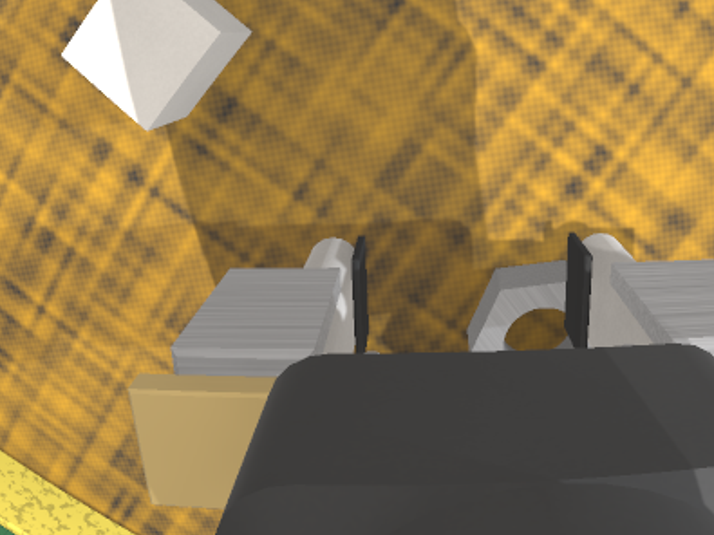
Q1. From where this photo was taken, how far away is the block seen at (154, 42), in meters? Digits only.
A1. 0.155

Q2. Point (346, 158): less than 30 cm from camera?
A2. yes

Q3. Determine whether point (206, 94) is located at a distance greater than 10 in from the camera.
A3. no

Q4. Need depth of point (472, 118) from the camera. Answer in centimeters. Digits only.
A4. 18.1

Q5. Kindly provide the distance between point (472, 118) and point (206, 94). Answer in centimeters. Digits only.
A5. 6.8

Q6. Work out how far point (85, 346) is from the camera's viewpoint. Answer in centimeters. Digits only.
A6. 21.3

